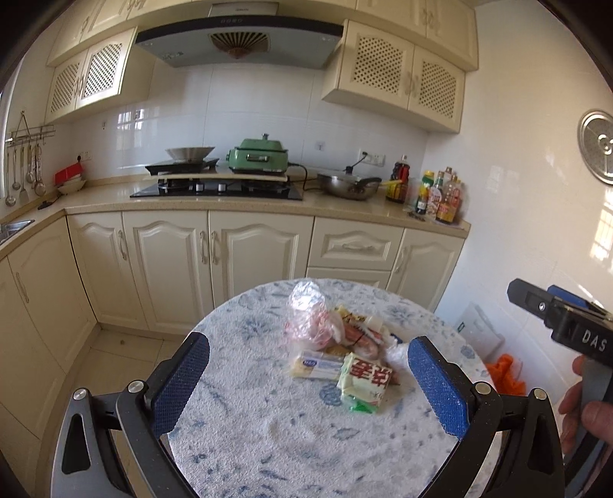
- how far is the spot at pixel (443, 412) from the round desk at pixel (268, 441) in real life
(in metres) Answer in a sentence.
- Between the round desk at pixel (268, 441) and the spot at pixel (443, 412), the distance is 0.242 m.
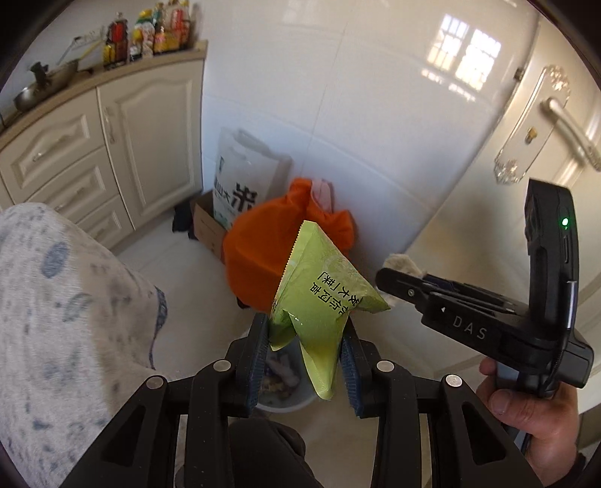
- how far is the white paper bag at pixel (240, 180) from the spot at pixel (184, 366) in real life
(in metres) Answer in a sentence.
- Between the spot at pixel (184, 366) and the white paper bag at pixel (240, 180), the distance is 0.646 m.
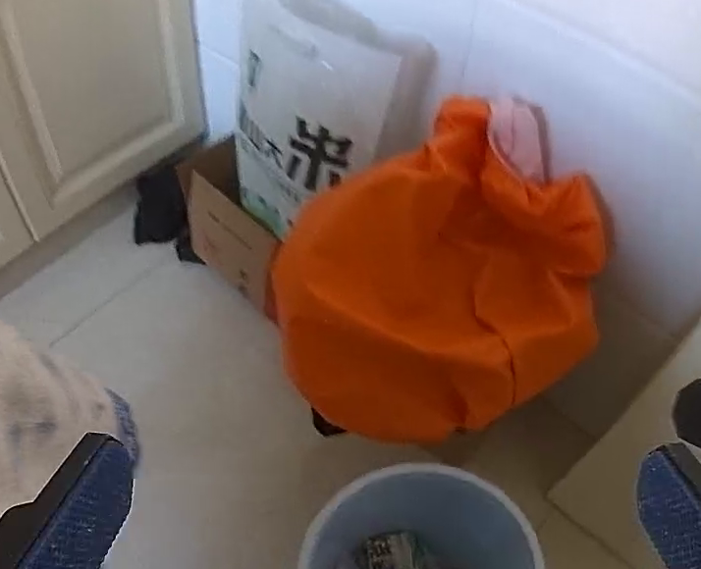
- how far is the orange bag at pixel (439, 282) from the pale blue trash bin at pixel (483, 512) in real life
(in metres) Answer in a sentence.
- Between the pale blue trash bin at pixel (483, 512) and the orange bag at pixel (439, 282), the distance is 0.252 m.
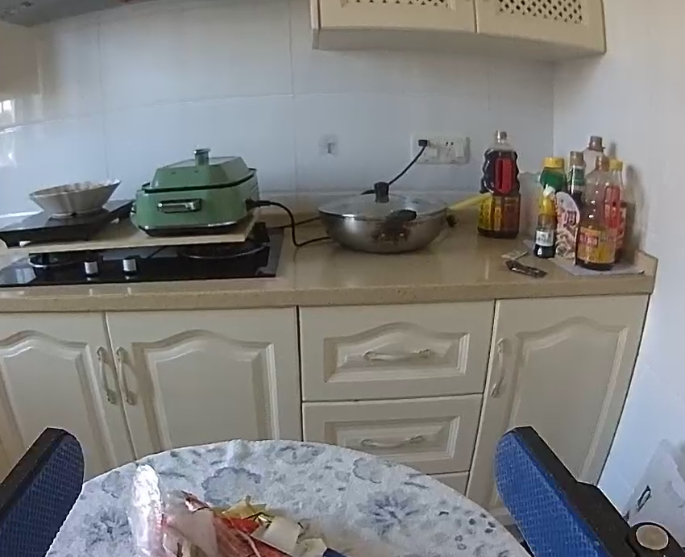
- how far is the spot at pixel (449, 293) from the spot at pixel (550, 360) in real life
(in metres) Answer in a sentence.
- Between the spot at pixel (550, 360) and the spot at pixel (449, 293), the distance is 0.297 m.
